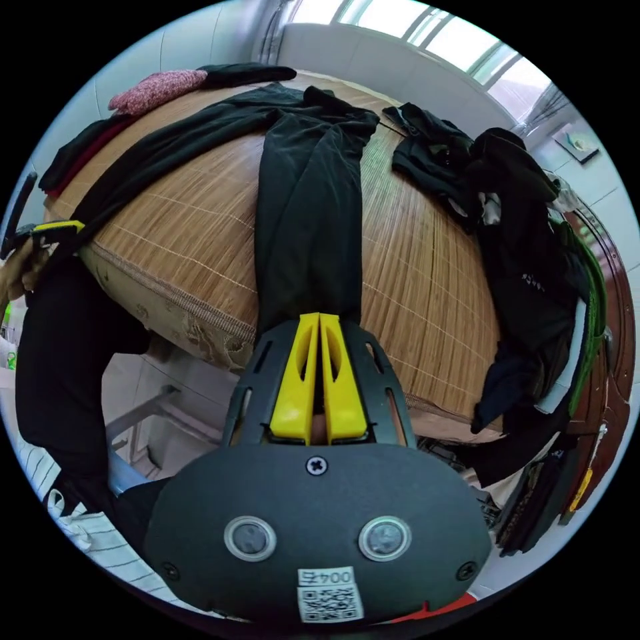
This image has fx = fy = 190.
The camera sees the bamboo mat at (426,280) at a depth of 245 mm.
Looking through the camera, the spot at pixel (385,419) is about 61 mm away.
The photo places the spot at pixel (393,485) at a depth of 38 mm.
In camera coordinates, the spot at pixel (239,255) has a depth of 180 mm.
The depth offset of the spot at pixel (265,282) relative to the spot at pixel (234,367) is -54 mm.
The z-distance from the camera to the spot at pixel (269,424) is 61 mm.
